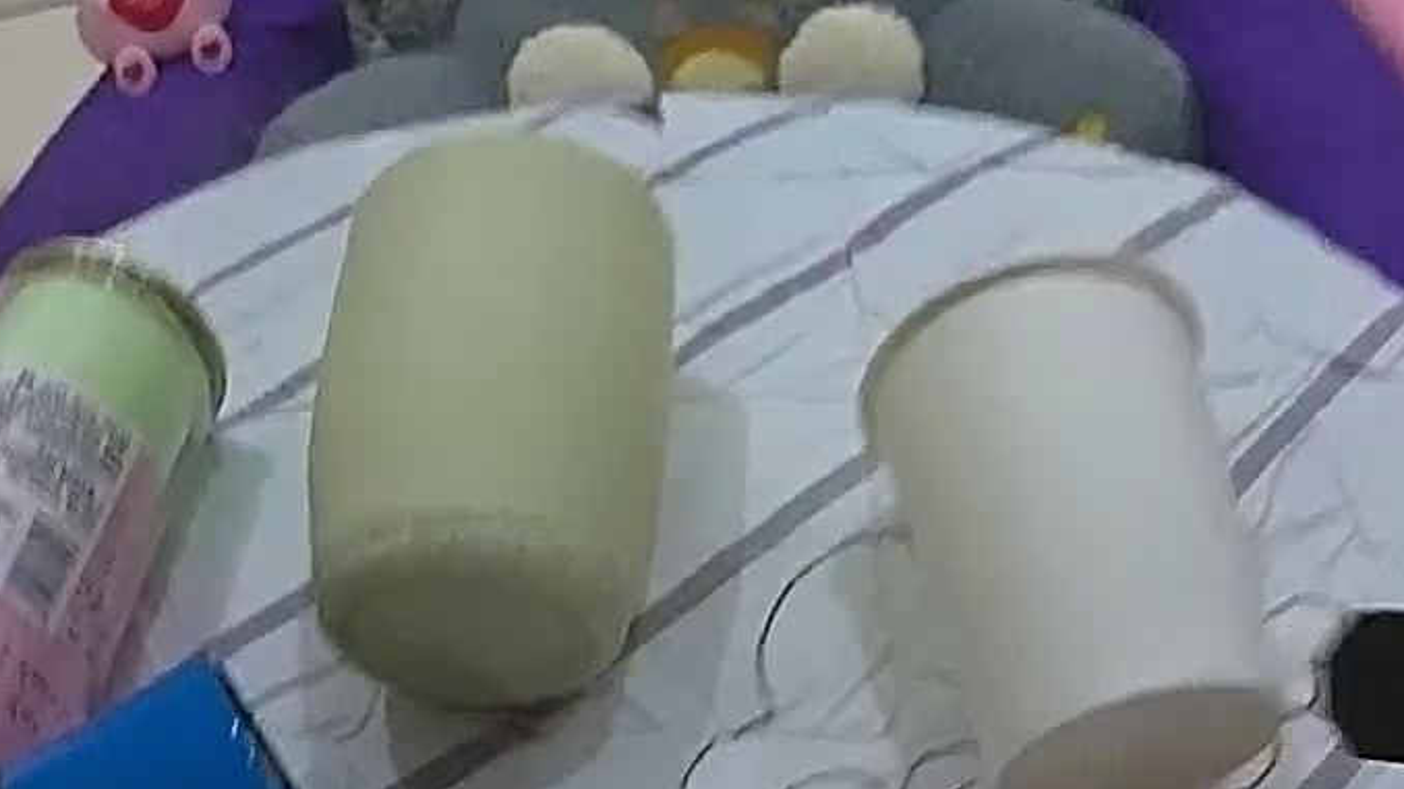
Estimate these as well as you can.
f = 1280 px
Is the pale green cup at pixel 489,404 too wide for a parallel gripper with a 50 mm stroke?
Answer: Yes.
Which way across the photo must the pale green cup at pixel 489,404 be dragged so that it reaches the white paper cup at pixel 1042,433? Answer right or left.
Answer: Right.
